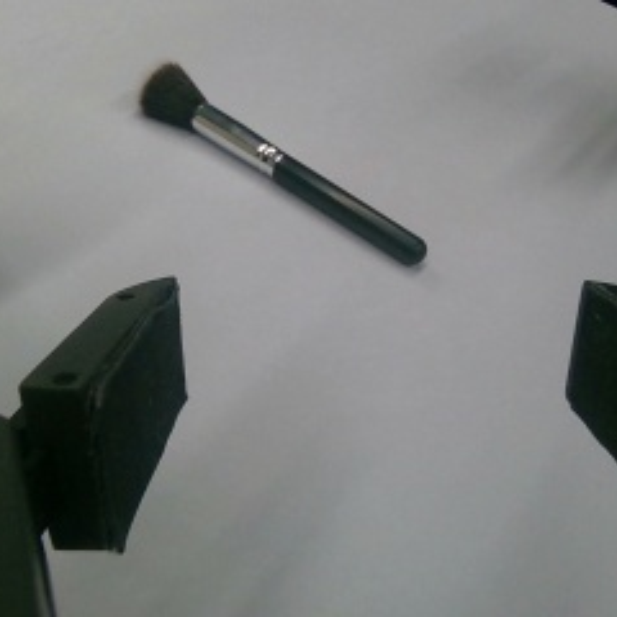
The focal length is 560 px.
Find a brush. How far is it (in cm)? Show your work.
Pixel: (176, 104)
Edges: (146, 81), (422, 241)
Apparent span = sqrt((422 - 146)**2 + (241 - 81)**2) = 319 px
Physical span ~ 14.4 cm
Depth = focal length * physical span / apparent span = 560 * 14.4 / 319 = 25.3 cm
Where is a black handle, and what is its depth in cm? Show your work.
Pixel: (394, 240)
Edges: (276, 164), (423, 258)
Apparent span = sqrt((423 - 276)**2 + (258 - 164)**2) = 174 px
Physical span ~ 7.6 cm
Depth = focal length * physical span / apparent span = 560 * 7.6 / 174 = 24.5 cm
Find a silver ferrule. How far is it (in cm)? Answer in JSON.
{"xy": [214, 122], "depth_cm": 25.2}
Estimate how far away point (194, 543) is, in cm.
15.4
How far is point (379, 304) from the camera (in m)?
0.223
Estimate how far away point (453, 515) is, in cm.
17.7
